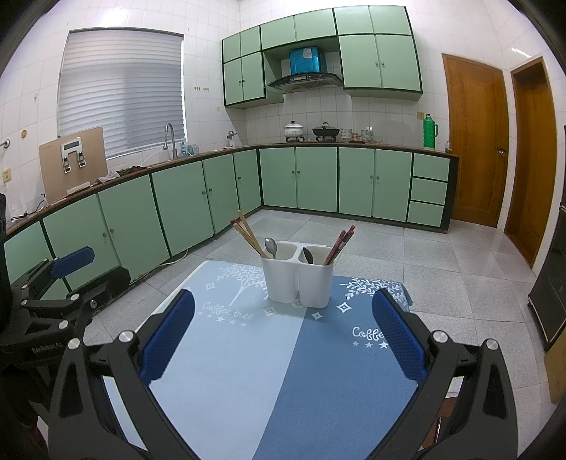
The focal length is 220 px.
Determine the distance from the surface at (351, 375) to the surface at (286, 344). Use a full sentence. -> The actual distance between the surface at (351, 375) and the surface at (286, 344) is close to 0.5 feet.
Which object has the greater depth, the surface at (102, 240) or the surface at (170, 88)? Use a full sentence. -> Comparing the surface at (170, 88) and the surface at (102, 240), the more distant object is the surface at (170, 88).
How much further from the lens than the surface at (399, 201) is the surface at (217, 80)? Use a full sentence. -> The surface at (217, 80) sits deeper in the scene than the surface at (399, 201), by 1.1 feet.
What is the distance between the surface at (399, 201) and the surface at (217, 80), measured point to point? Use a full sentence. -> The direct distance between the surface at (399, 201) and the surface at (217, 80) works out to 8.6 feet.
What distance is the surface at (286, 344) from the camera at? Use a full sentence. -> From where the picture was taken, the surface at (286, 344) is about 1.2 feet away.
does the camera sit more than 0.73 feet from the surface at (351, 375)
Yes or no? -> Yes.
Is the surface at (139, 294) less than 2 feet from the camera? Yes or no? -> No.
